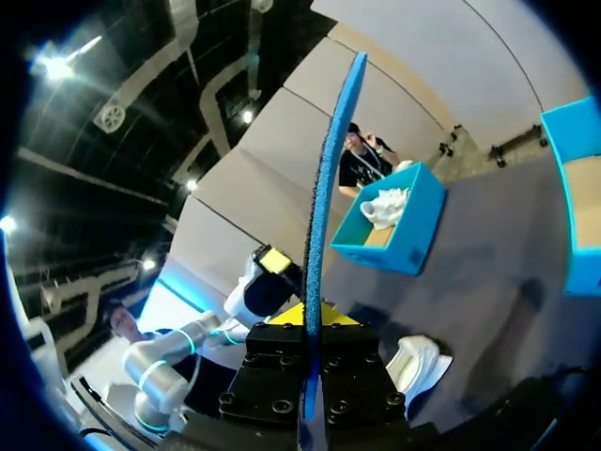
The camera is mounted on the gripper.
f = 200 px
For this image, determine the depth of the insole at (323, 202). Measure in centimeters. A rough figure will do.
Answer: 8
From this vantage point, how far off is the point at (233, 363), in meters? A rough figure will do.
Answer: 1.78
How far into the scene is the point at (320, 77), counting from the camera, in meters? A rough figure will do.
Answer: 1.60
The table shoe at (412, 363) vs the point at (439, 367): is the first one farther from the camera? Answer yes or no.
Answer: Yes
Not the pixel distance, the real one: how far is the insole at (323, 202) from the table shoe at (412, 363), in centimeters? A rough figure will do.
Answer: 39
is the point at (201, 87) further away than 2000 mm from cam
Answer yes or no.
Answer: Yes
